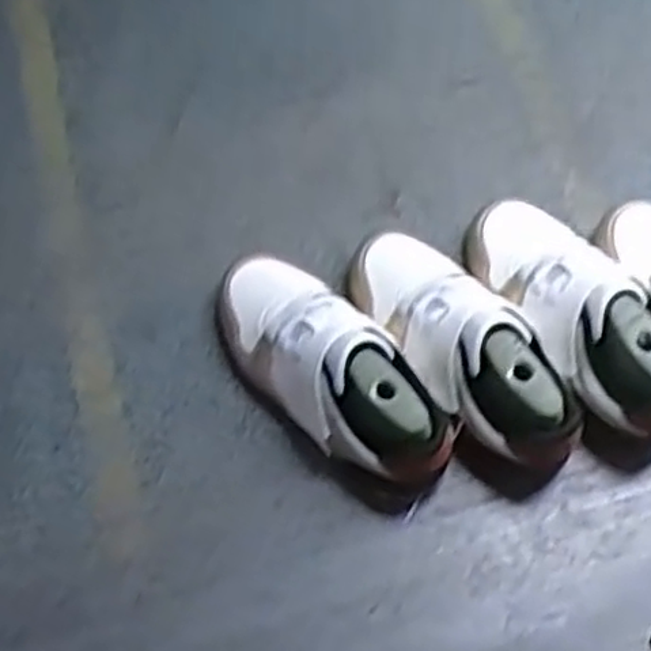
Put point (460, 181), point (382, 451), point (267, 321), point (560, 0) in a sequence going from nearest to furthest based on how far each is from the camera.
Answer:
point (382, 451) < point (267, 321) < point (460, 181) < point (560, 0)

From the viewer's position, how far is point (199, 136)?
0.662 m

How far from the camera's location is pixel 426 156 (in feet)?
2.121

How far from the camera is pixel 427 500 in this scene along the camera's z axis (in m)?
0.536

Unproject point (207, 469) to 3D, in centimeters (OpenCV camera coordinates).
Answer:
(-7.3, 8.8, 55.5)

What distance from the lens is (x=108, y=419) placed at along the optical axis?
56.9 cm

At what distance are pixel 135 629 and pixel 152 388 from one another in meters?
0.150

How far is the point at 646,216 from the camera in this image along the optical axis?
585mm

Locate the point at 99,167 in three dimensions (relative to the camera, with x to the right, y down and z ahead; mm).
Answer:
(-156, -109, 640)

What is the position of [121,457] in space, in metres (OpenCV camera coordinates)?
(-0.125, 0.081, 0.557)

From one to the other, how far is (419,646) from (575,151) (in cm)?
35.2

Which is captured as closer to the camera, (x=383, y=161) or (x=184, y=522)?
(x=184, y=522)

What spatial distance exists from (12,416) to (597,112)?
44.9 cm

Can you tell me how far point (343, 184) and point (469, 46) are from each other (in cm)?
14.5

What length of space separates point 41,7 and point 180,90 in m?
0.142

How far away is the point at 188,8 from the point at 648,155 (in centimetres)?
35.8

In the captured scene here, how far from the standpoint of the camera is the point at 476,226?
0.609m

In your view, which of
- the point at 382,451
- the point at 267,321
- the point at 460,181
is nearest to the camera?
the point at 382,451

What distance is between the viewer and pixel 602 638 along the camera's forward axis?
49.3cm

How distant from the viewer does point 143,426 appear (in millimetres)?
566

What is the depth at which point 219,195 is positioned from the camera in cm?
64.4

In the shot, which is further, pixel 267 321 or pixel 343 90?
pixel 343 90

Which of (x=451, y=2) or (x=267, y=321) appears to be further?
(x=451, y=2)
